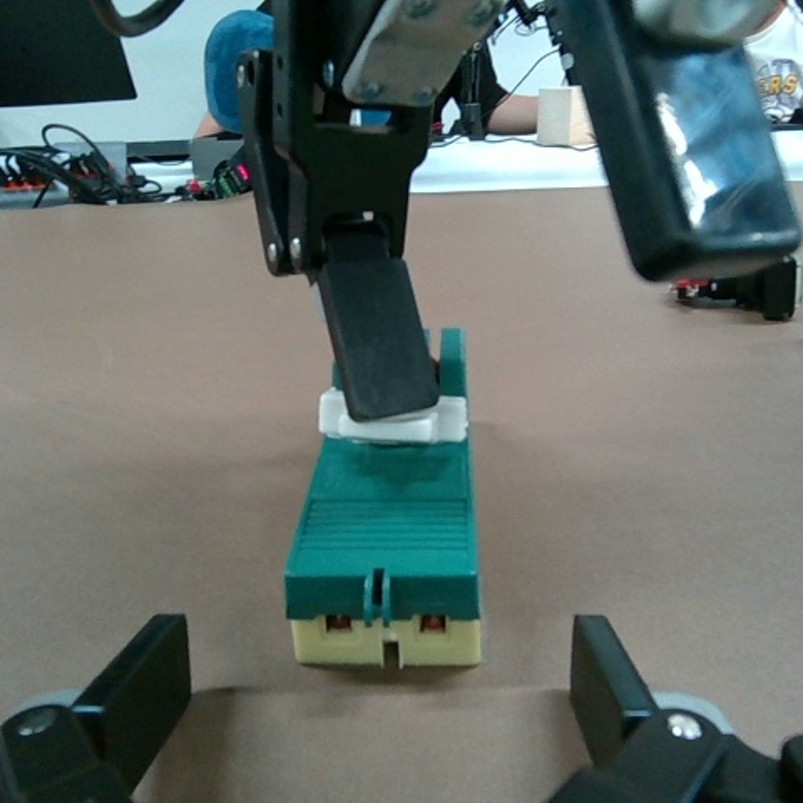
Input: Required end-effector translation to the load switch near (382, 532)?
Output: right 0.1 cm; up 3.4 cm; back 0.8 cm
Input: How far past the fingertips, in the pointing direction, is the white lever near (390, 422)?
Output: about 0.6 cm
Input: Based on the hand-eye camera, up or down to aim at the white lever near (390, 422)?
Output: up
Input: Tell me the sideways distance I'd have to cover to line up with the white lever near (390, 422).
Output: right 0.3 cm
